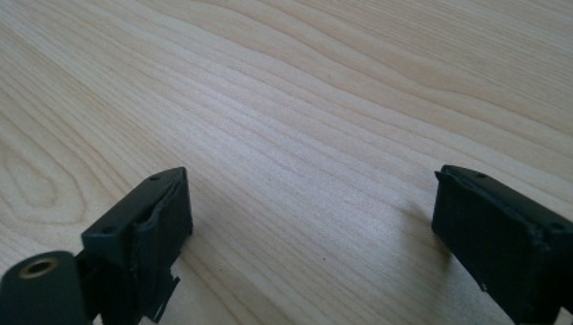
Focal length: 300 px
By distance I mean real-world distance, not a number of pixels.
A straight line from pixel 361,197 to pixel 150,143 would be 8.4 cm long.
Relative to the camera, pixel 361,197 sits at a depth of 10.9 cm.
Depth-wise, of pixel 472,22 and pixel 150,143, the nearer is pixel 150,143.
The camera is separated from pixel 562,29 by 14.9 cm.
Pixel 242,70 is at a depth of 13.7 cm.
Pixel 486,286 appears at a camera distance of 7.1 cm.
